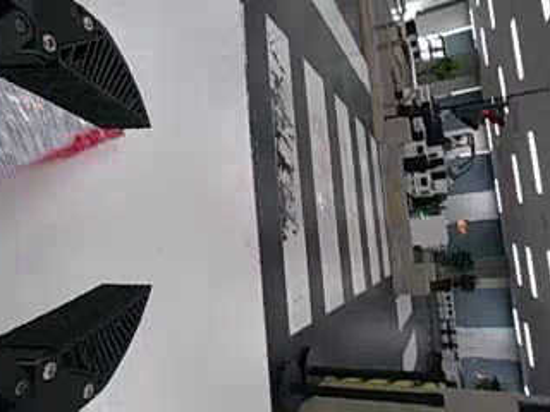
far object point (488, 102) vs point (138, 23)	point (488, 102)
farther-by point (456, 315) vs point (499, 74)	3.87 m
estimated 3D distance, point (456, 315) to point (303, 38)	13.33 m
depth at point (303, 38)	3.39 m
direct distance point (380, 373)–point (499, 74)	10.17 m
